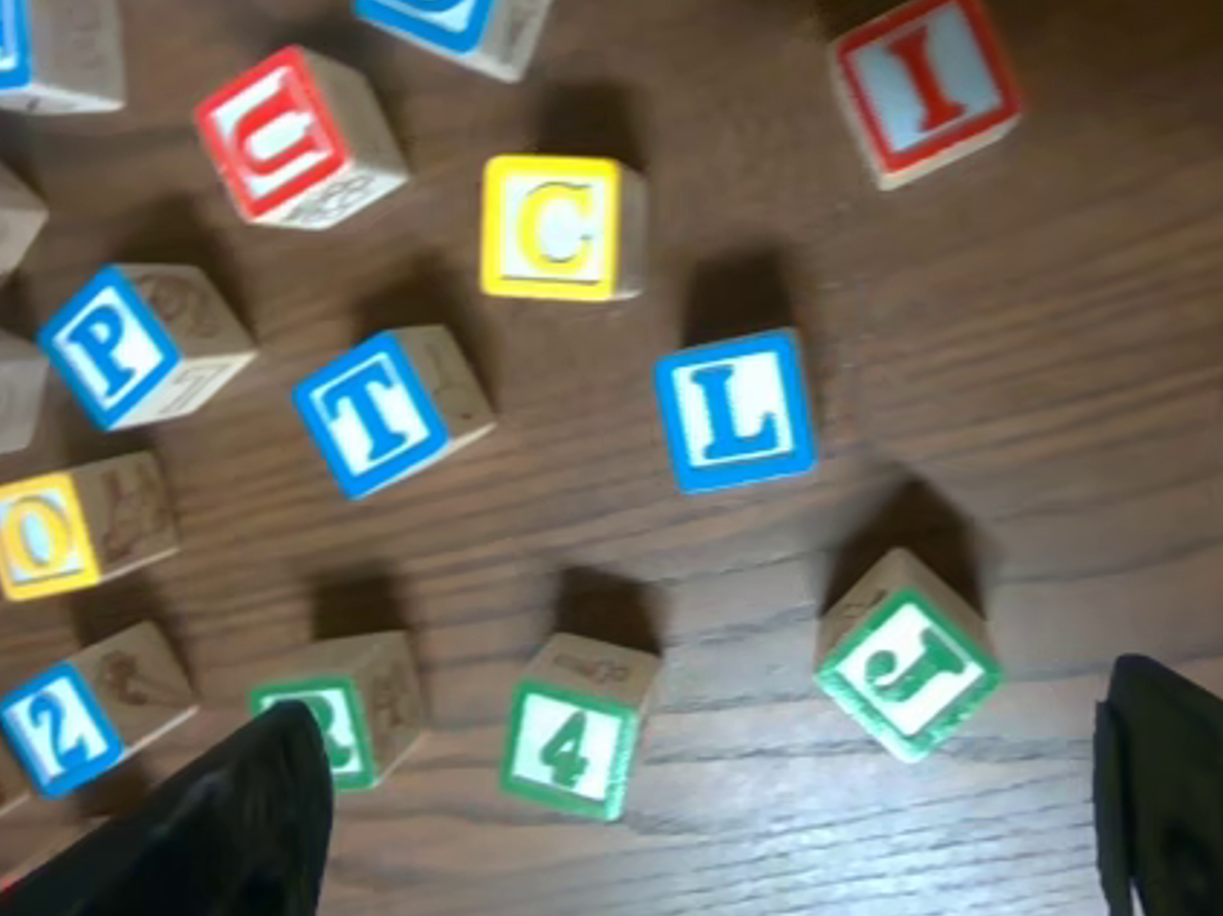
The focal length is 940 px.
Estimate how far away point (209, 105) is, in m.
0.21
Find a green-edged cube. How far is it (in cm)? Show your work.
Pixel: (591, 680)
Opposite edges: (555, 807), (597, 641)
Span in pixels = √((597 - 555)² + (807 - 641)²) = 171 px
True span ≈ 4.0 cm
Distance from the camera = focal length × true span / span in pixels = 940 × 4.0 / 171 = 22.0 cm
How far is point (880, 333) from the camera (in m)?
0.22
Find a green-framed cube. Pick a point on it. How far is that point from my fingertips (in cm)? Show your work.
Where the fingertips would meet: pixel (685, 764), depth ≈ 9.5 cm
Green-framed cube: pixel (345, 674), depth ≈ 22.7 cm
Ahead = object depth - fingertip depth = 22.7 - 9.5 = 13.2 cm
Right of the fingertips ≈ -8.3 cm
Down from the fingertips ≈ 2.7 cm
Distance = √(ahead² + right² + down²) = √(13.2² + (-8.3)² + 2.7²) = 15.8 cm
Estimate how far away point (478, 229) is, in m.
0.24
